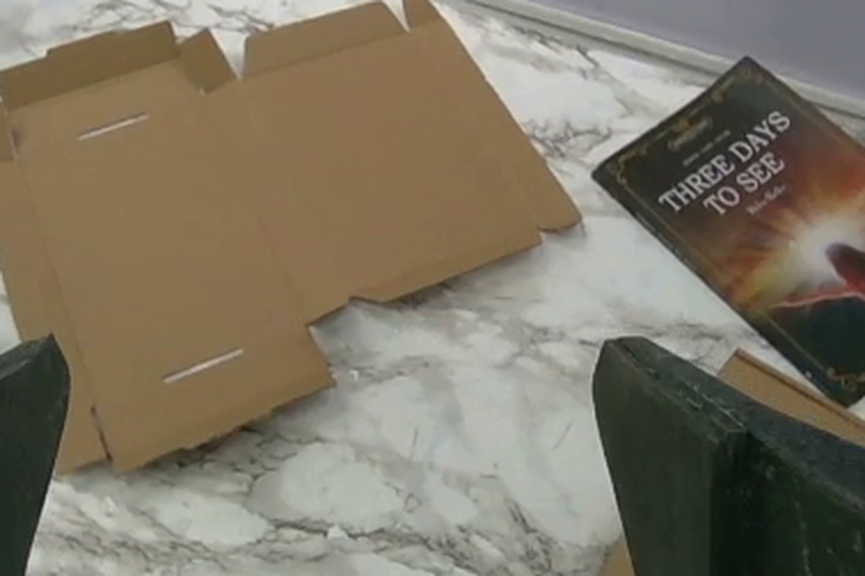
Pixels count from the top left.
Q: From this vantage point, how far off is the box seen at <186, 213>? Tell me briefly.
A: About 58.3 cm from the camera.
Q: so is the box seen at <186, 213> left of the tool tip or what
A: Yes.
